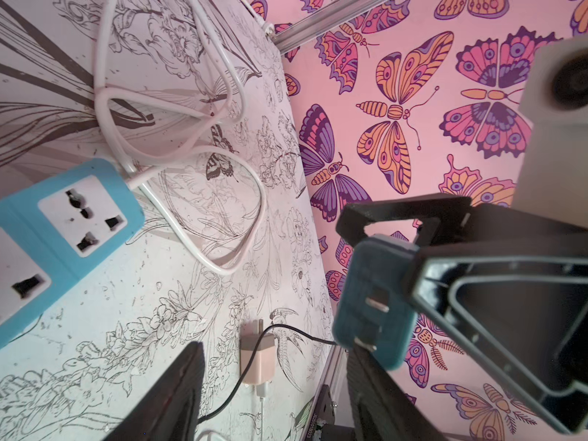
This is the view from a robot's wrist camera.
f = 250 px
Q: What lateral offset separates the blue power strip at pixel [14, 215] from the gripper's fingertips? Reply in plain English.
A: The arm's lateral step to align the jaws with the blue power strip at pixel [14, 215] is 12.0 centimeters left.
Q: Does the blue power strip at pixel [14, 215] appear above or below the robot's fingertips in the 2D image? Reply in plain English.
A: In the 2D image, the blue power strip at pixel [14, 215] is above the robot's fingertips.
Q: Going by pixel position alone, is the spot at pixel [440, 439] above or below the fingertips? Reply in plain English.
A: The spot at pixel [440, 439] appears below the fingertips in the shot.
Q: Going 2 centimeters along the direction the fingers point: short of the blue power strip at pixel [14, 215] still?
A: Yes.
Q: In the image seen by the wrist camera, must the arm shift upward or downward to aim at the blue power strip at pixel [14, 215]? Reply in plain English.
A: Pointing the TCP at the blue power strip at pixel [14, 215] means moving it in the image up.
